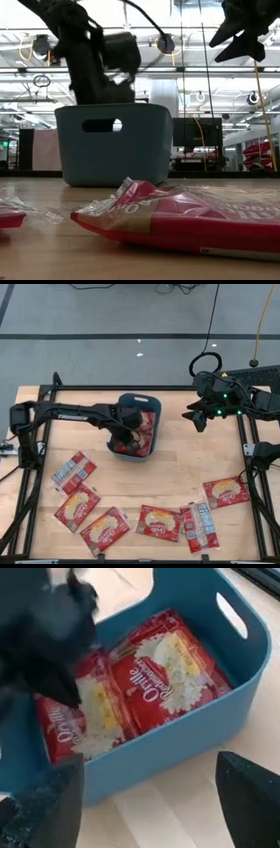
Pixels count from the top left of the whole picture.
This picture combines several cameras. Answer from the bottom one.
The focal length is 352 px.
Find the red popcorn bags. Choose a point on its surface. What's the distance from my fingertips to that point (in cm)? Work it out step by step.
Where the fingertips would meet: pixel (148, 766), depth ≈ 10.9 cm
Red popcorn bags: pixel (135, 681), depth ≈ 38.3 cm
Ahead = object depth - fingertip depth = 38.3 - 10.9 = 27.4 cm
Right of the fingertips ≈ 1.3 cm
Down from the fingertips ≈ -4.5 cm
Total distance = sqrt(ahead^2 + right^2 + down^2) = sqrt(27.4^2 + 1.3^2 + (-4.5)^2) = 27.8 cm
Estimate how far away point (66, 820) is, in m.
0.082
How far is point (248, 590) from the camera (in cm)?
44.8
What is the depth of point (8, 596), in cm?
21.7
